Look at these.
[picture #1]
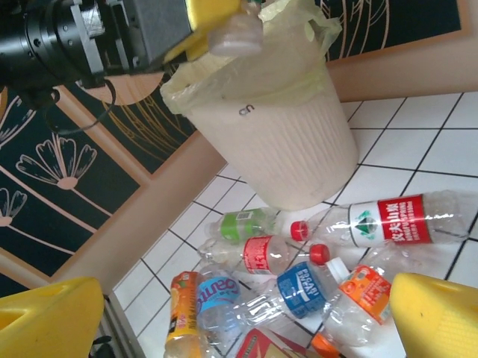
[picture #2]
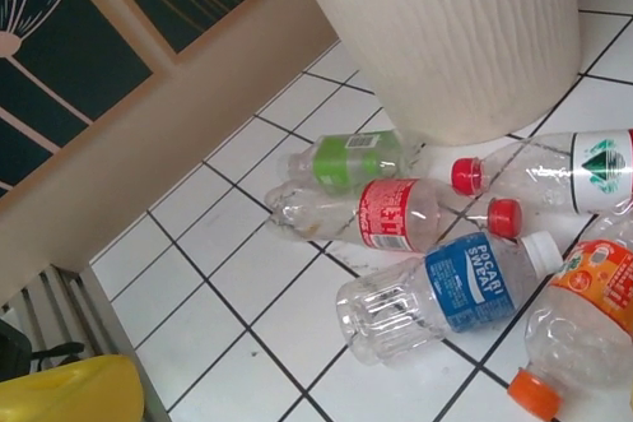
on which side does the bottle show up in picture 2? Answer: right
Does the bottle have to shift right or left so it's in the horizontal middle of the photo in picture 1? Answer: left
